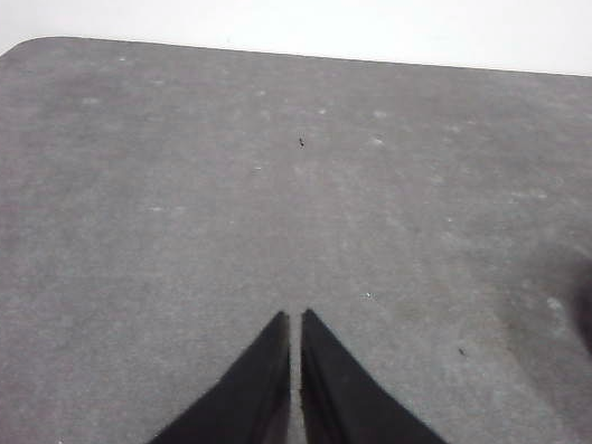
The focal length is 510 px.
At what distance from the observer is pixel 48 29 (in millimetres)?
655

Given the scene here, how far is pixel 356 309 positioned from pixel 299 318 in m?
0.035

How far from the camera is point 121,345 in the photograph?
10.33 inches

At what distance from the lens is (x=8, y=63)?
57.0 centimetres

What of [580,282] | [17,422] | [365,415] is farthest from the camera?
[580,282]

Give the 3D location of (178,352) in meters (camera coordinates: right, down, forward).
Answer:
(-0.060, 0.066, 0.261)

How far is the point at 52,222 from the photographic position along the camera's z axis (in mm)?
340

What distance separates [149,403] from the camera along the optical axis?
23.6 centimetres

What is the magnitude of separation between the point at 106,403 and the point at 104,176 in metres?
0.208

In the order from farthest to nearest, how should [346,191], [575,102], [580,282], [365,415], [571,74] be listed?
1. [571,74]
2. [575,102]
3. [346,191]
4. [580,282]
5. [365,415]

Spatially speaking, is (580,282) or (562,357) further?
(580,282)

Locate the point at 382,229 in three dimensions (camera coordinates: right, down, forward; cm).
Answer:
(6.3, 0.6, 37.0)

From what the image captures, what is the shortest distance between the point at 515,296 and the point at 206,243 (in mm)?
200

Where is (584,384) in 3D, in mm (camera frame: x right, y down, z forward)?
(151, 85, 270)

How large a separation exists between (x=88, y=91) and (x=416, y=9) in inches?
16.57

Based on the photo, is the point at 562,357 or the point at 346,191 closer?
the point at 562,357

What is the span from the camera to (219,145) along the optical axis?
45.3 cm

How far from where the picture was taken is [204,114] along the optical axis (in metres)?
0.505

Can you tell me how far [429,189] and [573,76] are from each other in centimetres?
45.7

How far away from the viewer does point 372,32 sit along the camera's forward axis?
26.53 inches

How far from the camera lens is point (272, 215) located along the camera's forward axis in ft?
1.219

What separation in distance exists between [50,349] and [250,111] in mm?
331
